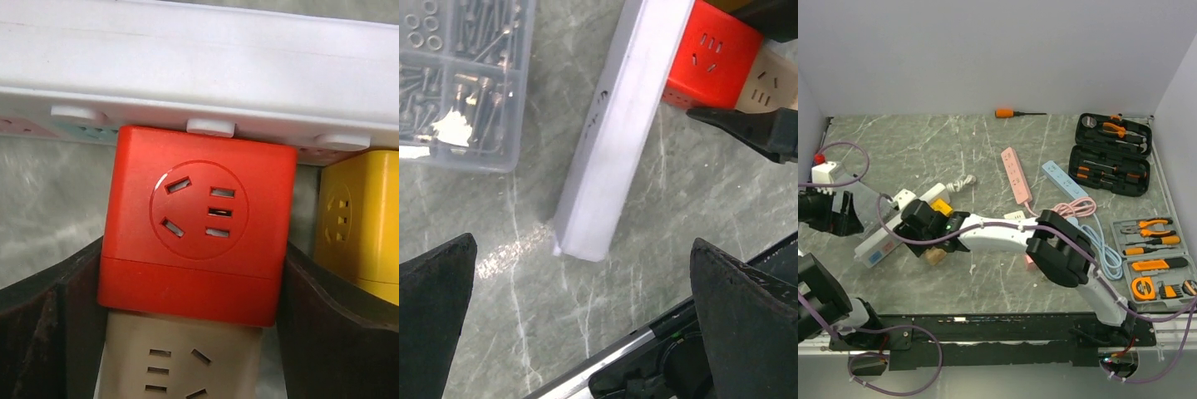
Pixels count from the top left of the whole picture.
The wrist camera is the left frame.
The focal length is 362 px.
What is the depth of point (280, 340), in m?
0.126
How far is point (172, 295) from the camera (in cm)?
11.3
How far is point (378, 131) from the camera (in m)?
0.099
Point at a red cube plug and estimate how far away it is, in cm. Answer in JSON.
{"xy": [202, 223], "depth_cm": 11.2}
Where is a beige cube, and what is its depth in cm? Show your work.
Position in the image: (181, 357)
Opposite edges: (103, 354), (258, 369)
Size in the image = √((258 − 103)² + (369 − 354)²) = 156 px
Actual size ≈ 5.3 cm
Depth = focal length × actual size ÷ size in the image = 362 × 5.3 ÷ 156 = 12.3 cm
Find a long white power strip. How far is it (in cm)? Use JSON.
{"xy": [199, 66], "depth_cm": 9.4}
